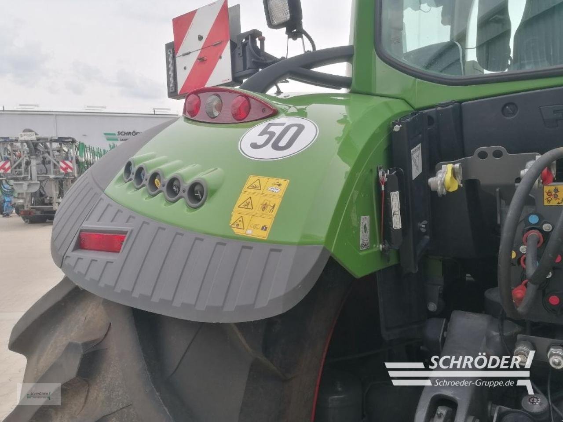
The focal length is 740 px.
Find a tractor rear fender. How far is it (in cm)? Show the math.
Pixel: (234, 211)
Edges: (56, 262), (386, 161)
Apparent span = √((386 − 56)² + (262 − 161)²) = 345 px
True span ≈ 81.6 cm
Distance = focal length × true span ÷ apparent span = 740 × 81.6 ÷ 345 = 175.0 cm
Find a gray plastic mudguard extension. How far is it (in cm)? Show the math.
Pixel: (177, 260)
Edges: (53, 226), (303, 296)
Apparent span = √((303 − 53)² + (296 − 226)²) = 260 px
True span ≈ 59.3 cm
Distance = focal length × true span ÷ apparent span = 740 × 59.3 ÷ 260 = 168.8 cm
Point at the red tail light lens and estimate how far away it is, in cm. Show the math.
Pixel: (226, 106)
Edges: (184, 104), (277, 110)
Apparent span = √((277 − 184)² + (110 − 104)²) = 93 px
True span ≈ 25.4 cm
Distance = focal length × true span ÷ apparent span = 740 × 25.4 ÷ 93 = 202.1 cm
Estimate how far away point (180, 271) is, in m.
1.683
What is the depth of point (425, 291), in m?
2.108
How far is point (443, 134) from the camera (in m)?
1.991
